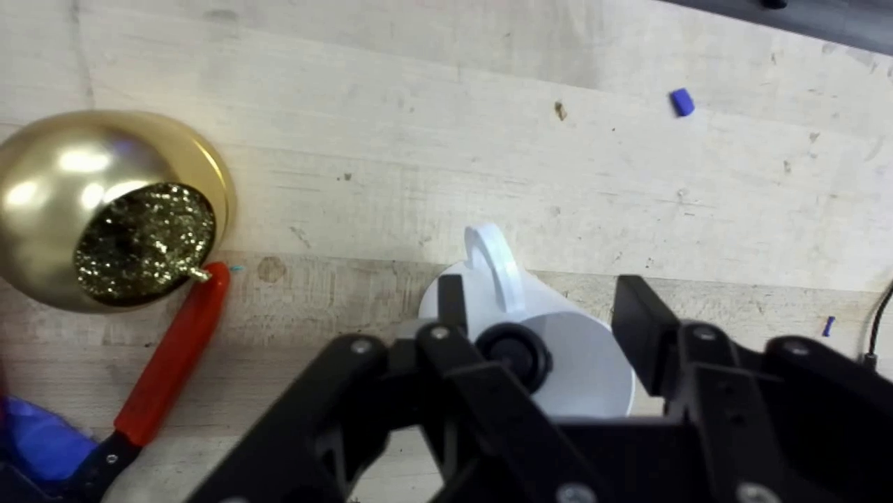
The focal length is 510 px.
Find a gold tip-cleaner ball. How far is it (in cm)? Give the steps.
Location: (111, 210)
Edge pixels: (117, 111), (117, 310)
Size in the image = 310 - 111 = 199 px
Physical size ≈ 6.5 cm
Depth = focal length · physical size / size in the image = 510 · 6.5 / 199 = 16.7 cm
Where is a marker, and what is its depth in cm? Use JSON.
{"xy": [511, 352], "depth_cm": 15.8}
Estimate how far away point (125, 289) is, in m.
0.168
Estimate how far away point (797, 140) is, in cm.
28.3
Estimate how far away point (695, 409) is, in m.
0.093
